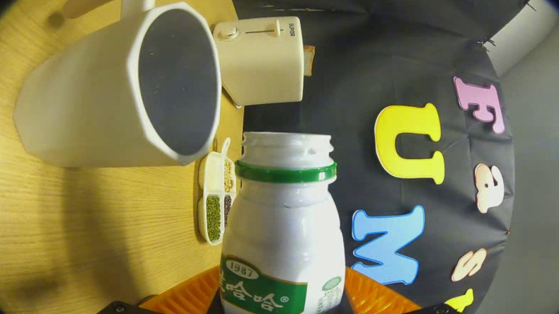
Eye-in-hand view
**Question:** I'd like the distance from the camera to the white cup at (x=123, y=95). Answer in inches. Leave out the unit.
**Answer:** 2.4

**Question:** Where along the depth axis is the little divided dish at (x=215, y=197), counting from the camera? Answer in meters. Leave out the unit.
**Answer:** 0.397

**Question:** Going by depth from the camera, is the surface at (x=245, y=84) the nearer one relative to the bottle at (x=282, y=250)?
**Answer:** No.

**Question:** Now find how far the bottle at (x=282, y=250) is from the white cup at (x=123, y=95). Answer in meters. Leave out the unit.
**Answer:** 0.082

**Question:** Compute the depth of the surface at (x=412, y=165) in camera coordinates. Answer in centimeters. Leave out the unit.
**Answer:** 77.1

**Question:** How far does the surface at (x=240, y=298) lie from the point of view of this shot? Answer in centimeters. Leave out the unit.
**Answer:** 8.0

